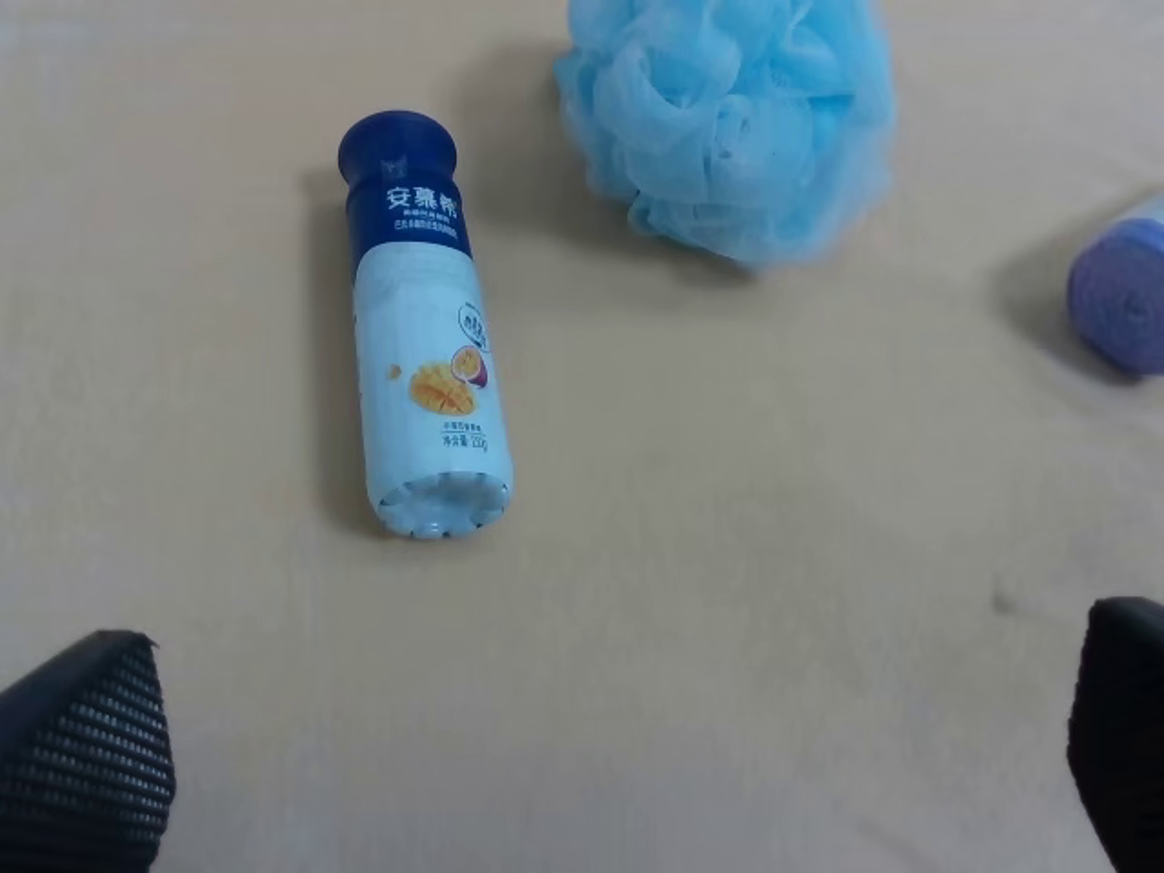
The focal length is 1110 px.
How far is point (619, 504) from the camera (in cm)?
41.0
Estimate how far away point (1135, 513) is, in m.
0.421
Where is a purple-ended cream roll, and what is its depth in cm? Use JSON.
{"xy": [1126, 301], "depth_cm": 43.1}
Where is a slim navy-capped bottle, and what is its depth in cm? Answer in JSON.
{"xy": [428, 335], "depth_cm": 38.7}
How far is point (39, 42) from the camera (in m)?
0.525
